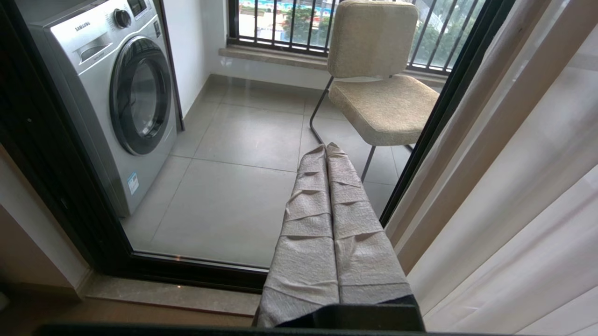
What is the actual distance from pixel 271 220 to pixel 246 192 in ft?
0.678

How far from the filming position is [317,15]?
74.96 inches

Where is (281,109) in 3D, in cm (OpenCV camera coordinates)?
(-13.8, -43.0, 201.2)

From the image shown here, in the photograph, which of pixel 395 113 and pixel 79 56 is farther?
pixel 395 113

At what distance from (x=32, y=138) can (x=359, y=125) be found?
1169 millimetres

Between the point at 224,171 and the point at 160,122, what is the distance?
1.302 ft

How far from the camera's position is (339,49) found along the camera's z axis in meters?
1.553

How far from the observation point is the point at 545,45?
0.326 m

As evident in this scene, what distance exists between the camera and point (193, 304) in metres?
1.114

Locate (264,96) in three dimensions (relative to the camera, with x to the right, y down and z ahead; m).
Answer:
(-0.262, -0.538, 2.076)

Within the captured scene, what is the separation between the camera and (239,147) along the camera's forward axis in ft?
5.671

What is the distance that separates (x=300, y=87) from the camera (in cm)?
214.1

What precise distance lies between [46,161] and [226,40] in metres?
1.486

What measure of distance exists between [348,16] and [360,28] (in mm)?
96

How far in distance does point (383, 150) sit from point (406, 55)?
559 millimetres

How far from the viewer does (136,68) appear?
112.4 centimetres

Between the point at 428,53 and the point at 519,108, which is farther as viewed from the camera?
the point at 428,53

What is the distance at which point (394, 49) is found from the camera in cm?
165.5

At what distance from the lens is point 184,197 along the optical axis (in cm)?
145.3

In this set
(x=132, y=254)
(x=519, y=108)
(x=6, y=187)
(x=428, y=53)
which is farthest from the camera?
(x=428, y=53)

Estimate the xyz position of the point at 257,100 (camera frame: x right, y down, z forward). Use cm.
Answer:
(-30.6, -50.5, 204.6)

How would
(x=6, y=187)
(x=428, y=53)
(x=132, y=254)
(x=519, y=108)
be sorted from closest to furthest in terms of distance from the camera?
(x=519, y=108)
(x=6, y=187)
(x=132, y=254)
(x=428, y=53)

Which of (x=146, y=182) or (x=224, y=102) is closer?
(x=146, y=182)
